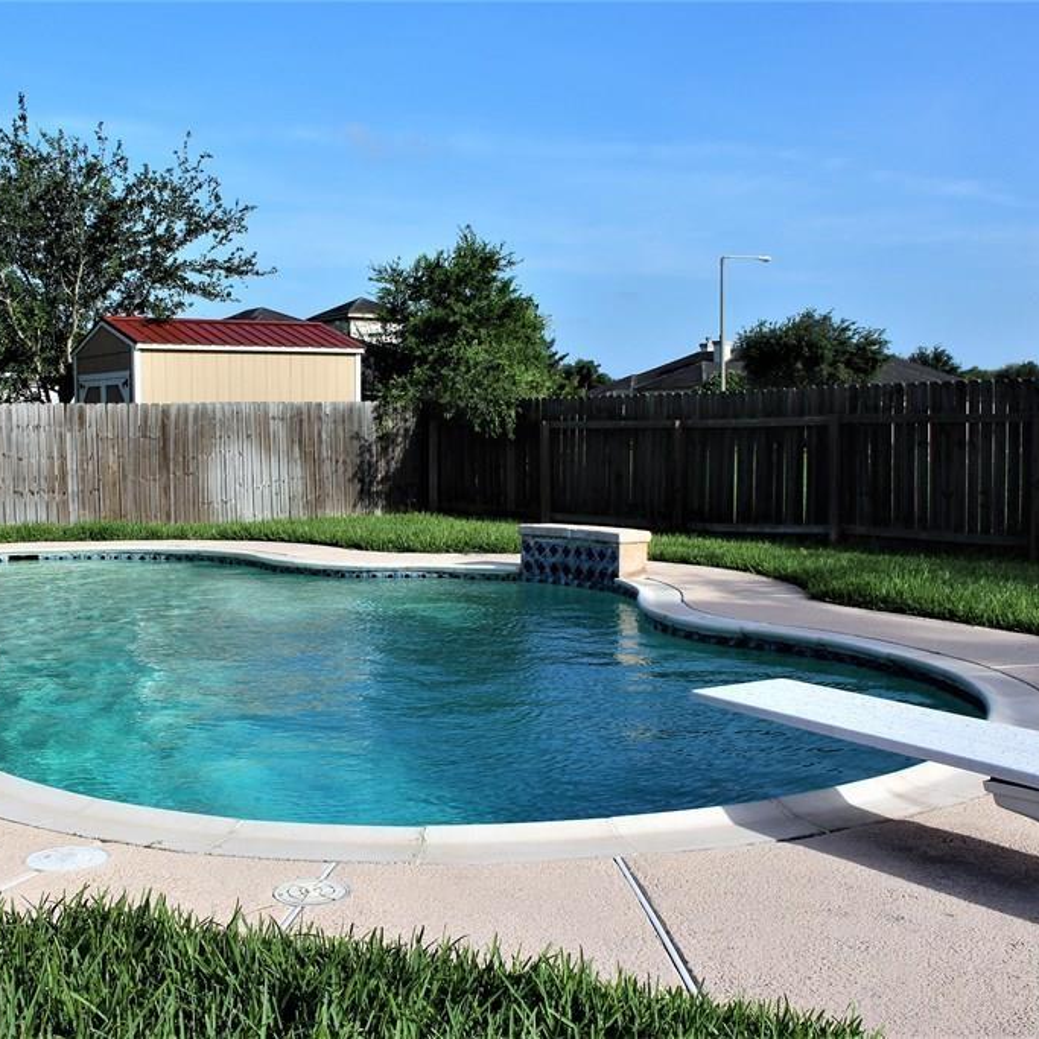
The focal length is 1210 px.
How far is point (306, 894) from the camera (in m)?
3.701
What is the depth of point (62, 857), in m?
3.980
